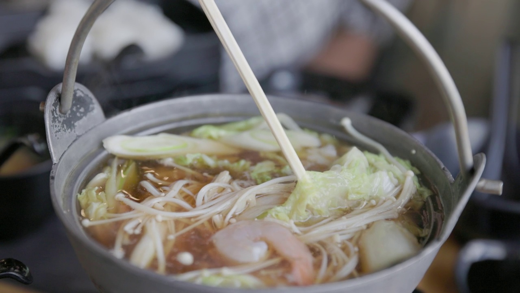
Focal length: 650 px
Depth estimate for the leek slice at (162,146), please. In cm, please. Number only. 37.7
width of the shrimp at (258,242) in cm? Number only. 2.0
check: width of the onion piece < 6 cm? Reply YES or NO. YES.
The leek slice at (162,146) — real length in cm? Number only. 7.8
